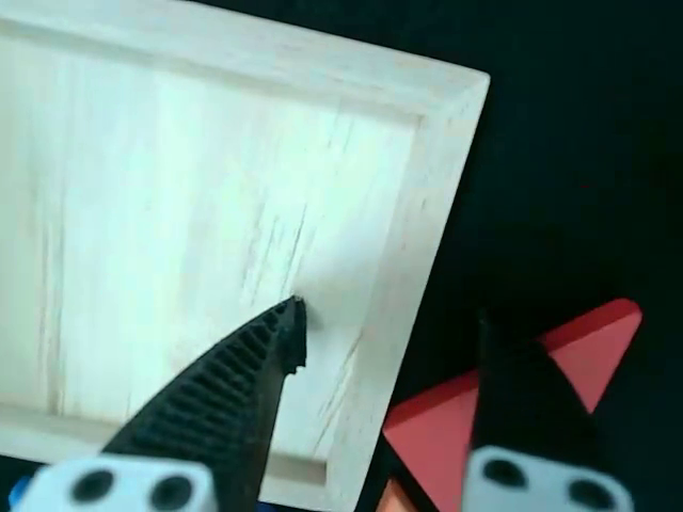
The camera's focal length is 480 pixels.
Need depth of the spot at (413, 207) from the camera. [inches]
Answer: 4.3 inches
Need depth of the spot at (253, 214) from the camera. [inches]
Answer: 4.4 inches
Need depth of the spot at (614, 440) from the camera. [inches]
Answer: 5.2 inches
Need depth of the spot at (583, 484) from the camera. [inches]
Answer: 2.8 inches
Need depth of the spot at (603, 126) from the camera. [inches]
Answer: 4.0 inches
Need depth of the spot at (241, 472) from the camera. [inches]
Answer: 3.2 inches
